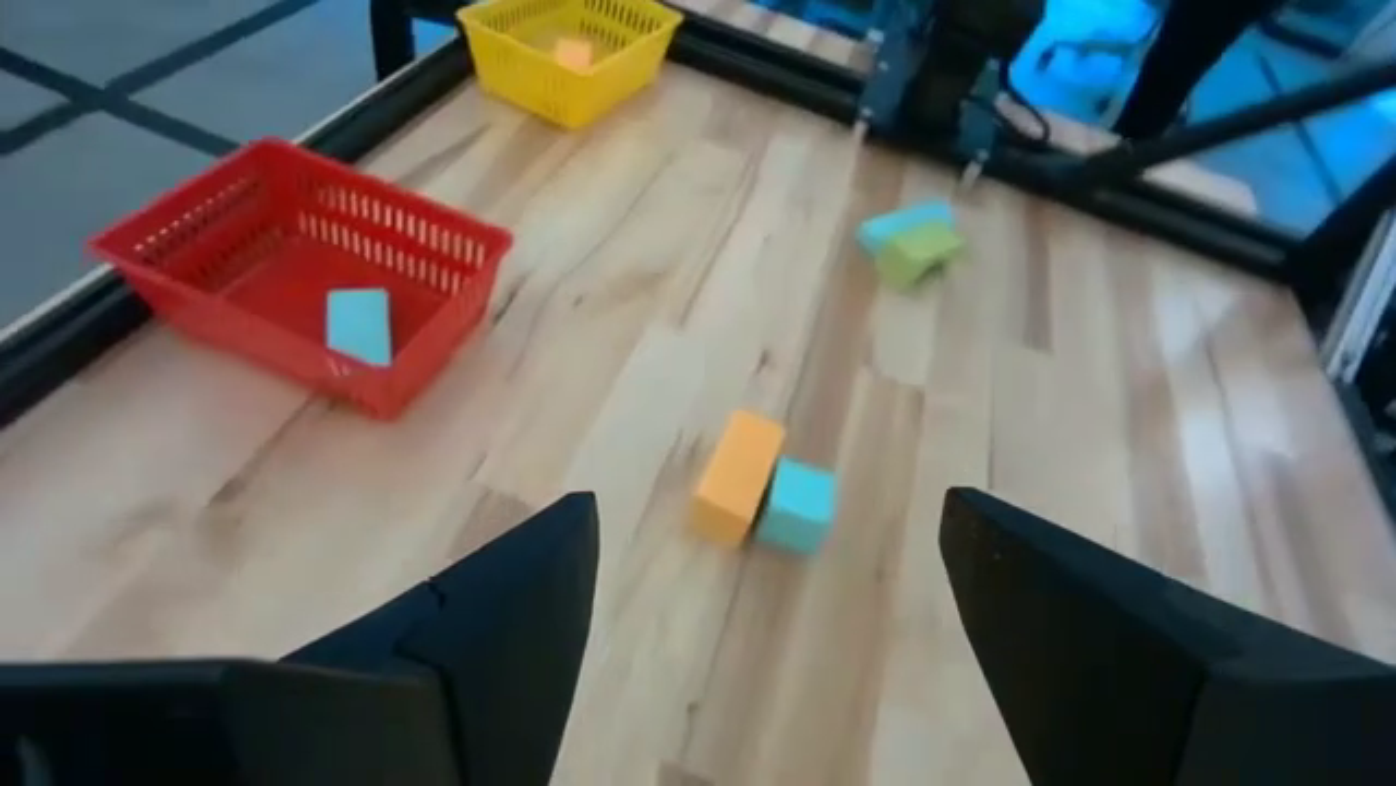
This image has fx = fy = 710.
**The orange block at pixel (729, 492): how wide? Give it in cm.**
2.9 centimeters

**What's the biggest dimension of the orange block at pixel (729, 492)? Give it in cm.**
6.7 centimeters

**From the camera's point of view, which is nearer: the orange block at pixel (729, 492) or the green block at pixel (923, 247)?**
the orange block

